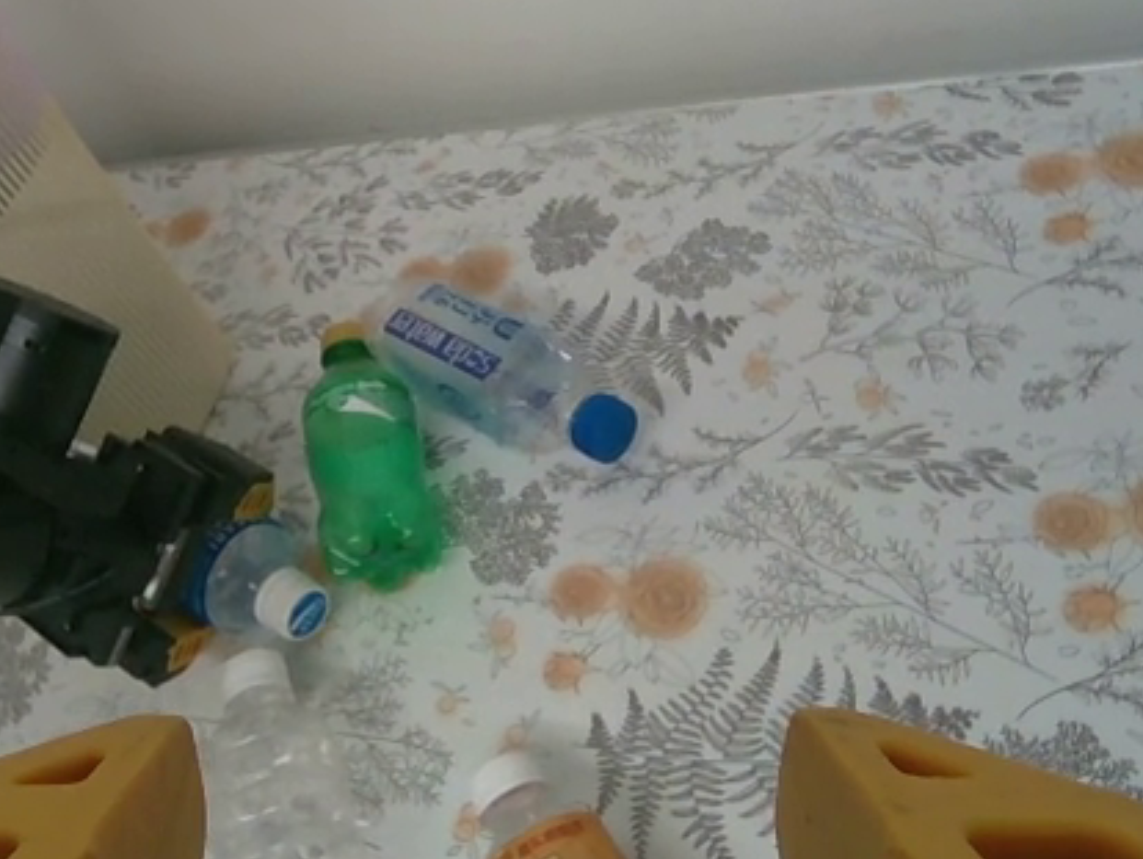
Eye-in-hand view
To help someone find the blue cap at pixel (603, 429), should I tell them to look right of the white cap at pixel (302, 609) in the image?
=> yes
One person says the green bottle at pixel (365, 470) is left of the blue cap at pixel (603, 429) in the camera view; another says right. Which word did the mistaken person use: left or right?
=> right
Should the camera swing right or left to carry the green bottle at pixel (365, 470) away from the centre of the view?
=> right
